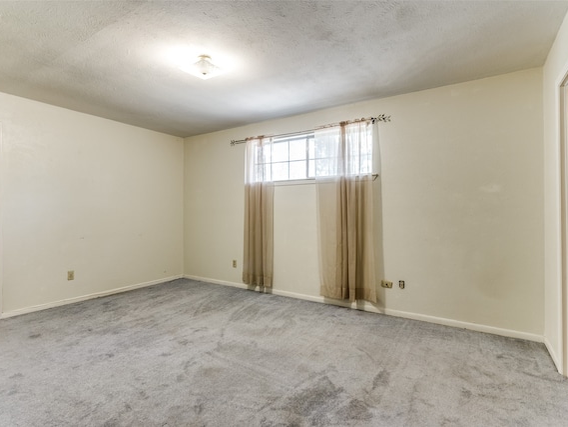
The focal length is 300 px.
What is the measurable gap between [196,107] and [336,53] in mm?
1986

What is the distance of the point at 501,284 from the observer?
2887 millimetres

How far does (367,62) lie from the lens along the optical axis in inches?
104

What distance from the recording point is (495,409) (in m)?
1.78

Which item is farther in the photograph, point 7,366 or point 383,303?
point 383,303

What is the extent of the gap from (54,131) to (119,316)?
2440mm

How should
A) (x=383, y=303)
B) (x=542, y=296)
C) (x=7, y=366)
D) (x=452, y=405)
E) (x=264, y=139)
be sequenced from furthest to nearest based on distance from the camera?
(x=264, y=139) → (x=383, y=303) → (x=542, y=296) → (x=7, y=366) → (x=452, y=405)

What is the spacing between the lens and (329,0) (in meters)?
1.85

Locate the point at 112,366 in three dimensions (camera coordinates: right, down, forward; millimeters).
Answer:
(-1296, 1151, 2195)

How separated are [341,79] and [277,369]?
269 centimetres

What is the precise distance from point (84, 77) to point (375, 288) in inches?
149

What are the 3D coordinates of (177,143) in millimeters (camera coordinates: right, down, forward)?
(-1903, -1241, 5207)

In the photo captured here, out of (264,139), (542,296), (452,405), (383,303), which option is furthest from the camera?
(264,139)

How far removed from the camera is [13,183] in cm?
328

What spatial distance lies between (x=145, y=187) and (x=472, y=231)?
448 centimetres

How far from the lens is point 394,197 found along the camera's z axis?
340 centimetres

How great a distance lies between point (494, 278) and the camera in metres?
2.92

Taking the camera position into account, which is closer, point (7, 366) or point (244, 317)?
point (7, 366)

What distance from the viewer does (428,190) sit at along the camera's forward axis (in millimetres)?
3219

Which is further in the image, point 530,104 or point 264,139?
point 264,139

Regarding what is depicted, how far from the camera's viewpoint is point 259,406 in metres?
1.77

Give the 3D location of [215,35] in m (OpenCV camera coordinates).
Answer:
(-0.52, -1.32, 2.19)

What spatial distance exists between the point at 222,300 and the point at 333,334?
1694 mm
